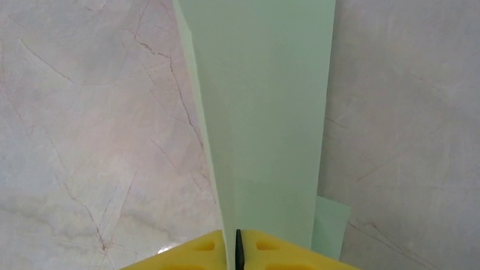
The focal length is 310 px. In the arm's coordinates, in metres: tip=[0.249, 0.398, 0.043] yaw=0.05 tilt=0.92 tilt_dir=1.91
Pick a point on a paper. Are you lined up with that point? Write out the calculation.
Paper: pixel (332, 214)
Where the gripper would land if lowered vertically: (265, 249)
Error right in the picture ≈ 0.028 m
Error up in the picture ≈ 0.011 m
Picture right, in the arm's axes = (cos(yaw), sin(yaw)) = (cos(0.05), sin(0.05)) = (0.999, 0.050)
Picture up, in the arm's axes = (-sin(yaw), cos(yaw)) = (-0.050, 0.999)
Move = error right × picture right + error up × picture up = 0.028 × (0.999, 0.050) + 0.011 × (-0.050, 0.999) = (0.027, 0.012) m
Goal = tip + move = (0.249, 0.398) + (0.027, 0.012) = (0.276, 0.410) m
Length of the move = √(0.027² + 0.012²) = 0.030 m
Lined up (within 0.02 m)? 0.030 ≥ 0.02, so no
